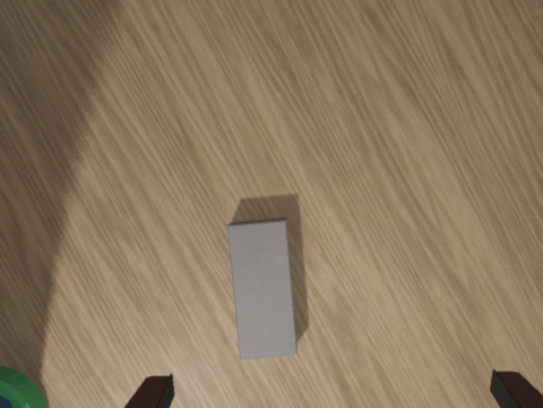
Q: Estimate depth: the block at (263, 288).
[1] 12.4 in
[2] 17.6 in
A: 1
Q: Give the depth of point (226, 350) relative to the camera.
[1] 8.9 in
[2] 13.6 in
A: 2
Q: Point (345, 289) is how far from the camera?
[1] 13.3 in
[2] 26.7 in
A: 1
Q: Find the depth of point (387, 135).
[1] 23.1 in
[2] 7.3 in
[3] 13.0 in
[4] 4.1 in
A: 3
